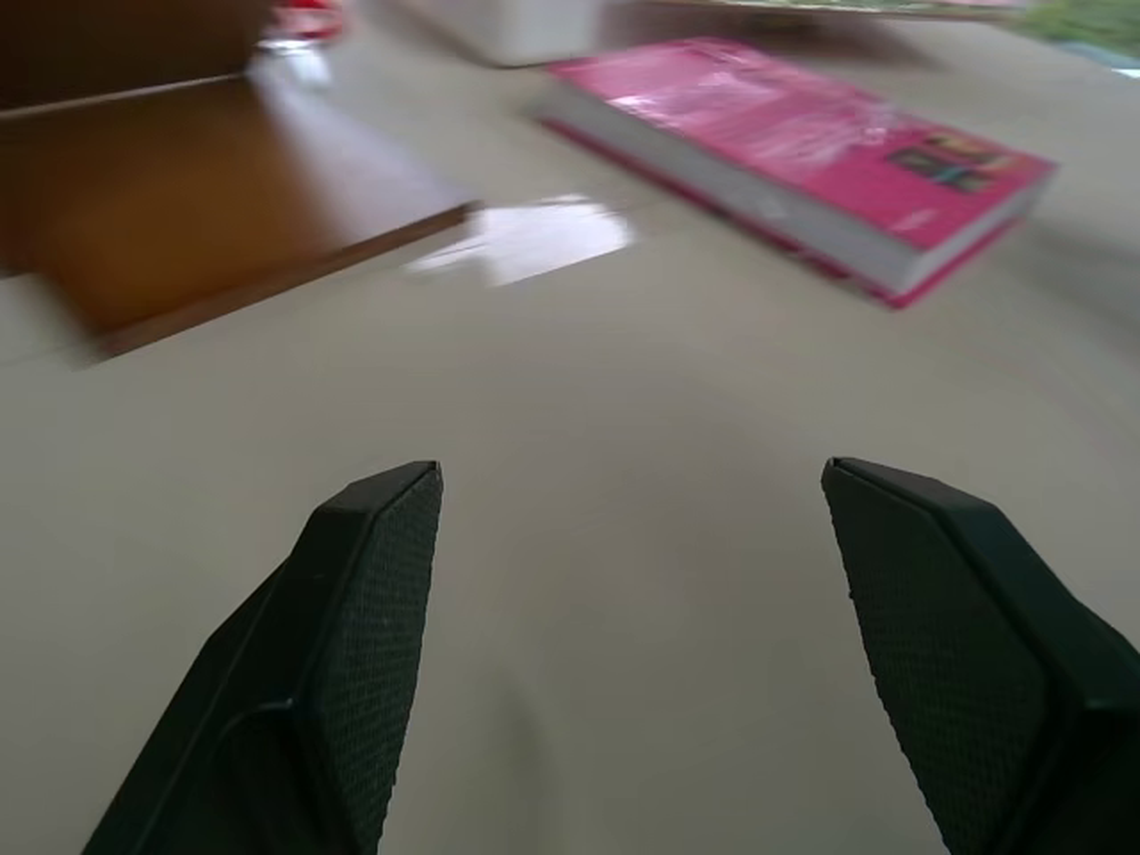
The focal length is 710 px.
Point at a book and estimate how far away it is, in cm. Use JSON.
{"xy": [884, 195], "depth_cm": 27.5}
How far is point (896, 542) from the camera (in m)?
0.08
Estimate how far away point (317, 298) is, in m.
0.23
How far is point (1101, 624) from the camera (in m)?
0.06
